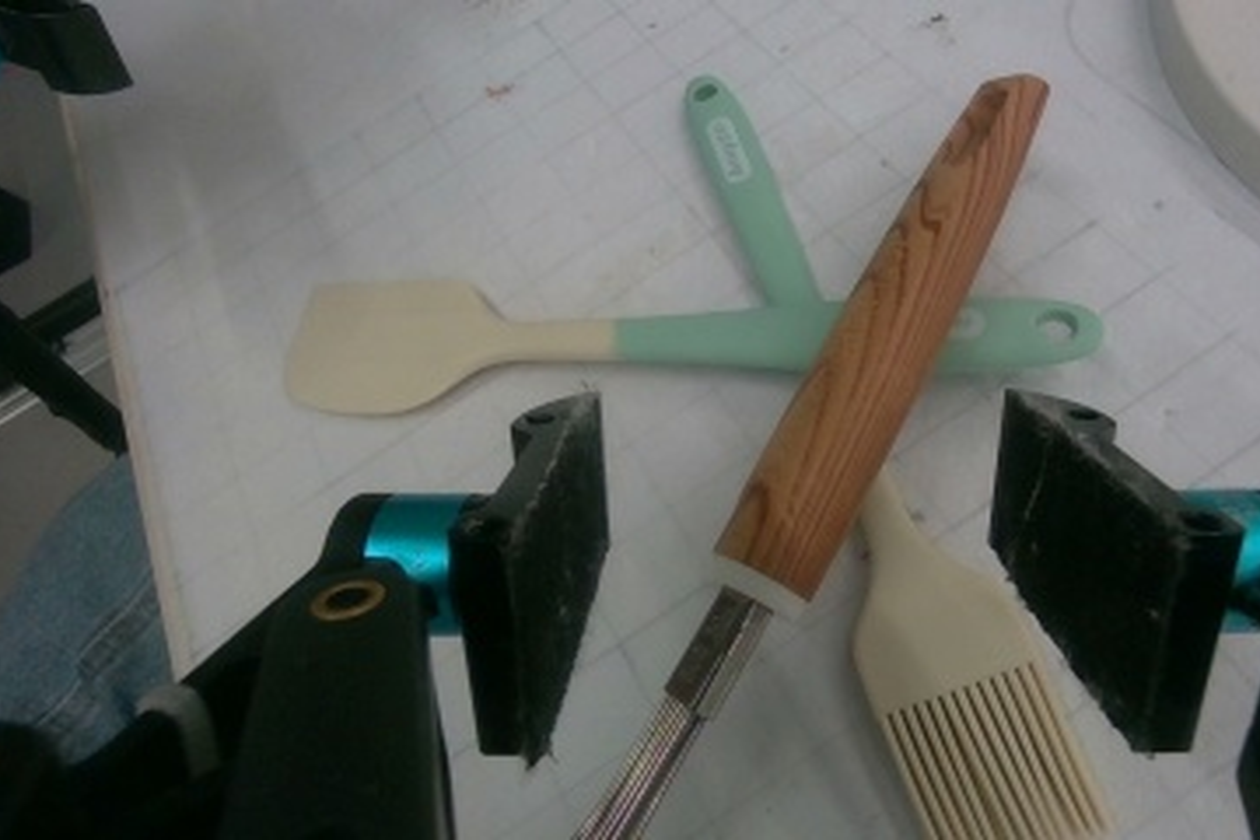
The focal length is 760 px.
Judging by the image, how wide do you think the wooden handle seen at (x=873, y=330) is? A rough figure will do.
around 2 cm
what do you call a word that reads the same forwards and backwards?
it's called a palindrome.
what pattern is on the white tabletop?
faint grid lines
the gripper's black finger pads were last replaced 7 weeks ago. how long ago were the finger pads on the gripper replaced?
they were replaced 7 weeks ago.
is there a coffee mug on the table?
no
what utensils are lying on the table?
a spatula, a brush and a wooden-handled metal utensil
